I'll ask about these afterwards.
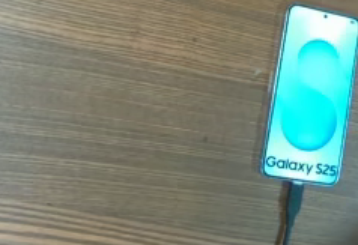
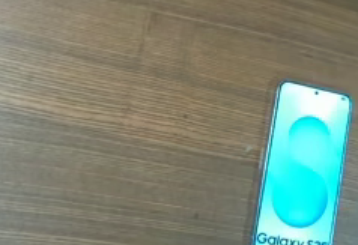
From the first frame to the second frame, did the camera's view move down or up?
Up

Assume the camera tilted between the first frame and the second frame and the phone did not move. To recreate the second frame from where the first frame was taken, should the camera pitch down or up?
Up

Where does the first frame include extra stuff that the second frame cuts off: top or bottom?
Bottom

